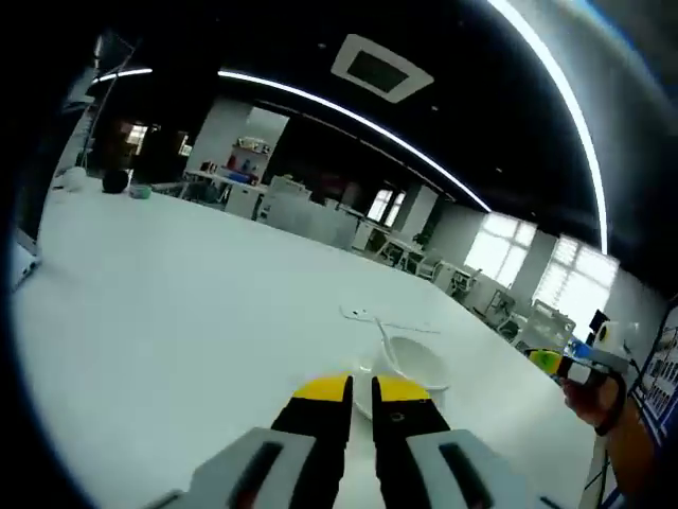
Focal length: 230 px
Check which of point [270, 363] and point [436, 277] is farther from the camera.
Point [436, 277]
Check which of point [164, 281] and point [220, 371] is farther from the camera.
Point [164, 281]
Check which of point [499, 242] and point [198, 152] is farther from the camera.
Point [499, 242]
